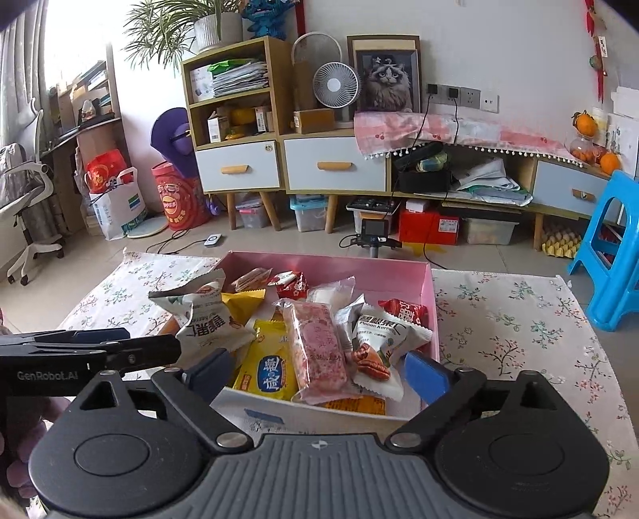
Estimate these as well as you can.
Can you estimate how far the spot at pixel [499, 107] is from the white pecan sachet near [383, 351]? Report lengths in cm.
125.2 cm

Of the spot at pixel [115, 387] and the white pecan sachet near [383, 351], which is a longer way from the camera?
the white pecan sachet near [383, 351]

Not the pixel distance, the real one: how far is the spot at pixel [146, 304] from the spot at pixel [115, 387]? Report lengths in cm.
36.7 cm

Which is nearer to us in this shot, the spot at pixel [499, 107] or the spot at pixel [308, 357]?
the spot at pixel [308, 357]

